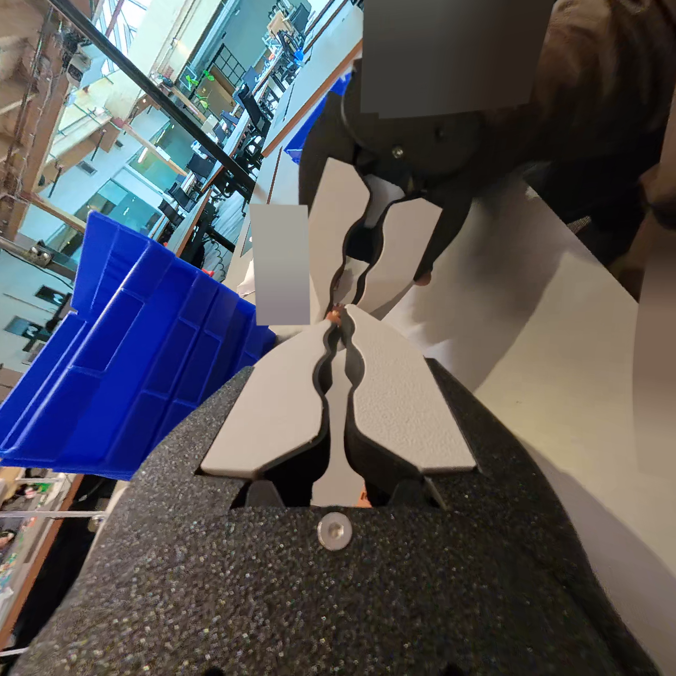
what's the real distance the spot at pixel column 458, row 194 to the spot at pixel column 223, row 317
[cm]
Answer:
26.2 cm
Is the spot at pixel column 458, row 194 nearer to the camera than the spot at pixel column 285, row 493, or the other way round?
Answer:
The spot at pixel column 285, row 493
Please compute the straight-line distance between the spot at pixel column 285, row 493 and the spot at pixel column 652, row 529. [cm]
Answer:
15.5 cm
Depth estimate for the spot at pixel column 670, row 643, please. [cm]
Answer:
10.2 cm
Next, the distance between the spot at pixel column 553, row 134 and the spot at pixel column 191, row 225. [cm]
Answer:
269.0 cm
